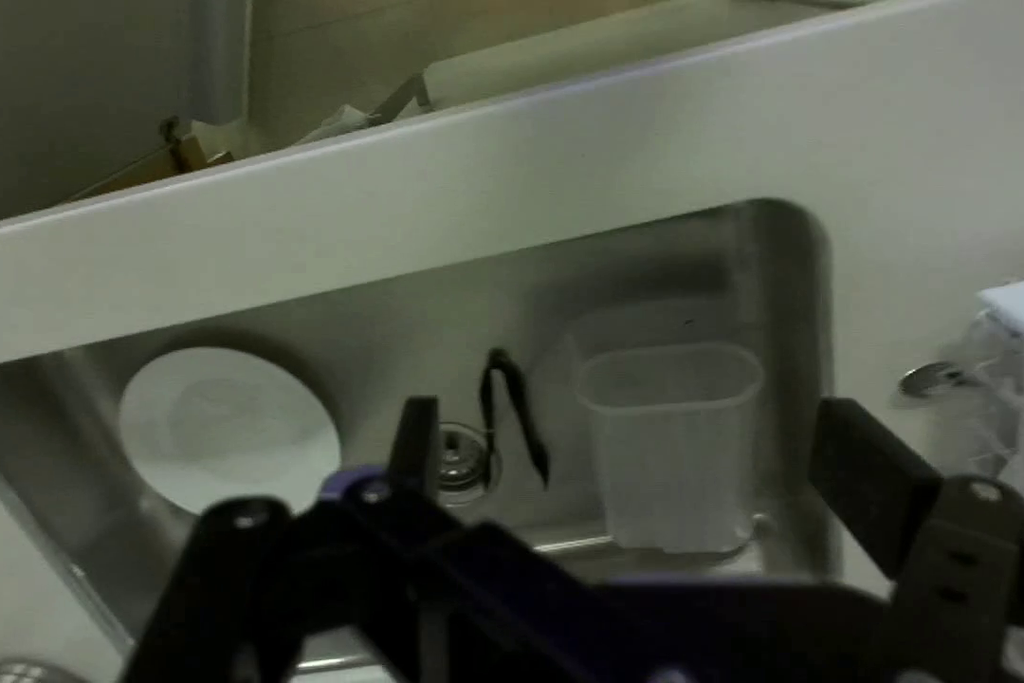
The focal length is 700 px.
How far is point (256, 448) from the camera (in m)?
0.751
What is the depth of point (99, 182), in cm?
98.6
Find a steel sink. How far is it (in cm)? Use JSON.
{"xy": [422, 318], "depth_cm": 68.2}
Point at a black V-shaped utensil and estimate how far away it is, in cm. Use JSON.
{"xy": [501, 363], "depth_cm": 70.4}
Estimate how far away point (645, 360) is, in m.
0.669
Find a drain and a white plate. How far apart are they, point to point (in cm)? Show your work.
Drain: pixel (455, 461), depth ≈ 76.8 cm
White plate: pixel (228, 428), depth ≈ 74.2 cm
Offset in the image plane ≈ 24.4 cm
Depth offset = 76.8 - 74.2 = 2.6 cm
Total distance = sqrt(offset in the image plane^2 + depth offset^2) = sqrt(24.4^2 + 2.6^2) = 24.5 cm
